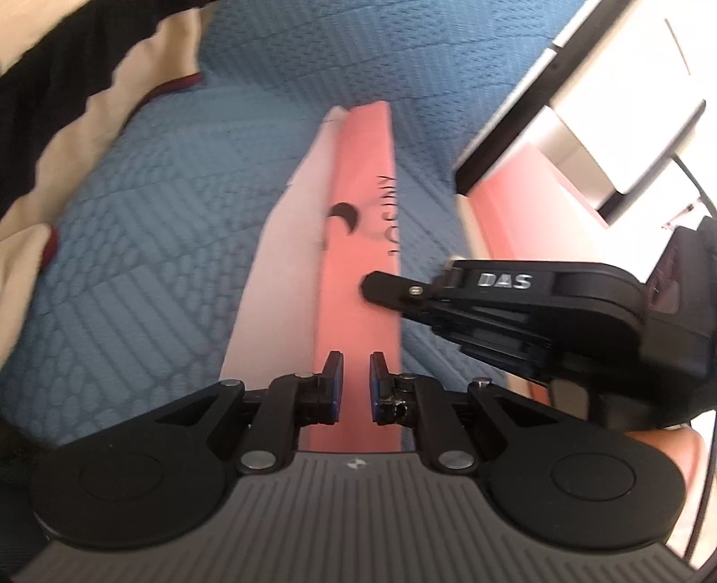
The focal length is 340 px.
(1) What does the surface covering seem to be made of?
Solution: It seems to be made of quilted fabric.
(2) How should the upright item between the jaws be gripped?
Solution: Gently, squeezing its two sides evenly
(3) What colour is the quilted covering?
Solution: Blue
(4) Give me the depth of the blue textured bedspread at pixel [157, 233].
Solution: around 0.184 metres
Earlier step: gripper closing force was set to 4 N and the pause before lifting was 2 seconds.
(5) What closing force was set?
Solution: 4 N
